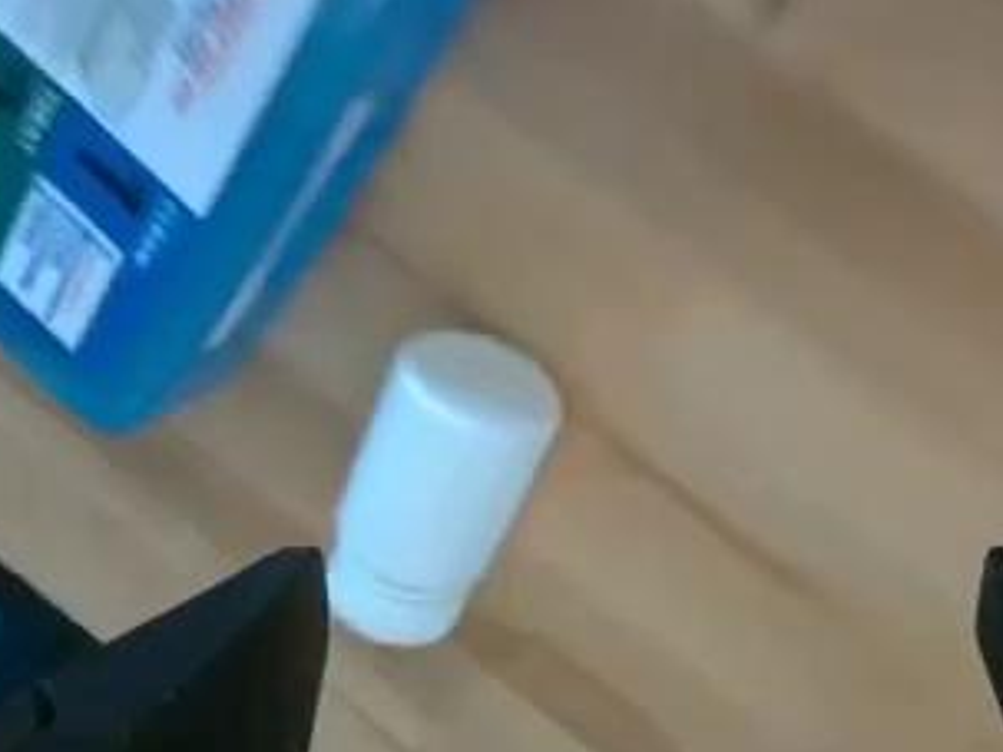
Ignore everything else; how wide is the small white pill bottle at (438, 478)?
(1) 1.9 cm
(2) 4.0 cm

(2) 4.0 cm

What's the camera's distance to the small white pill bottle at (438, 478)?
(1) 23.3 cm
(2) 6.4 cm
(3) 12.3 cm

(1) 23.3 cm

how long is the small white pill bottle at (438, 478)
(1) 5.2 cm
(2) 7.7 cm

(2) 7.7 cm

